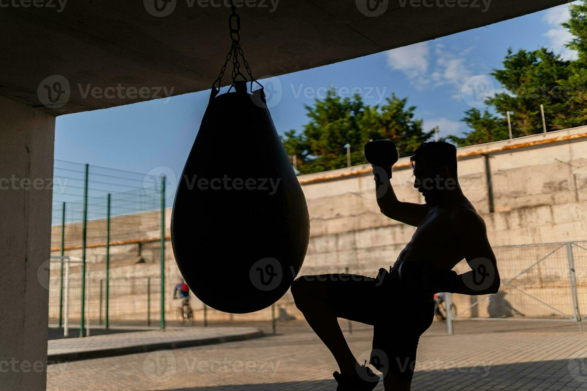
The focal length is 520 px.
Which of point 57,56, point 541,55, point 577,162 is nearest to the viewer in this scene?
point 57,56

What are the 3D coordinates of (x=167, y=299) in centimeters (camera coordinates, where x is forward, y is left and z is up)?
(2053, 496, -412)

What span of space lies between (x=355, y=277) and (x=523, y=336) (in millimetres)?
9858

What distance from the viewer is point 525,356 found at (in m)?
8.26

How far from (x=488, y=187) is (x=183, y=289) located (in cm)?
1063

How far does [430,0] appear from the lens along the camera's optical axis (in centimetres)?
324

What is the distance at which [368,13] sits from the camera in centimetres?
340

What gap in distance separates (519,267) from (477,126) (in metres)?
13.4

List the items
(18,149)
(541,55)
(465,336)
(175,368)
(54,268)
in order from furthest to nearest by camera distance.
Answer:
(541,55) → (54,268) → (465,336) → (175,368) → (18,149)

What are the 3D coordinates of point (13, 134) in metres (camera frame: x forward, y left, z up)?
(4.75, 2.56, 0.56)

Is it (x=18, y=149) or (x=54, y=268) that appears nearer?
(x=18, y=149)

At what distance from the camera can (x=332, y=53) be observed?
404 cm

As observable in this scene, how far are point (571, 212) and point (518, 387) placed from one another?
953 centimetres

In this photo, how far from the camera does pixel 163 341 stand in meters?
11.6

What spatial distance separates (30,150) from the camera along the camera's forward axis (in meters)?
4.91

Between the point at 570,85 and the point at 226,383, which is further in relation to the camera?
the point at 570,85

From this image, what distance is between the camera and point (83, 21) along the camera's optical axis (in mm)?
3400

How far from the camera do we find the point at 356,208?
17.8 m

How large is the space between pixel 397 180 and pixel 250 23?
1382 cm

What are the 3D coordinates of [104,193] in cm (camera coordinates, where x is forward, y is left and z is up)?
(1401, 508, 6)

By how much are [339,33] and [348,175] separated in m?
14.4

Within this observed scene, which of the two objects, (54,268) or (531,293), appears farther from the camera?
(54,268)

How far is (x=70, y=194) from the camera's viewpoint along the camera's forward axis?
12836 millimetres
